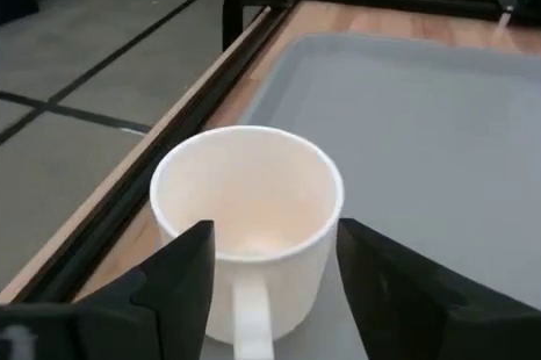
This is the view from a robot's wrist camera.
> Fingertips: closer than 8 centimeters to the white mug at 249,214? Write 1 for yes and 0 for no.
0
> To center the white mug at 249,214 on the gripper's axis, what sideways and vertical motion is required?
left 0.8 centimeters, down 4.5 centimeters
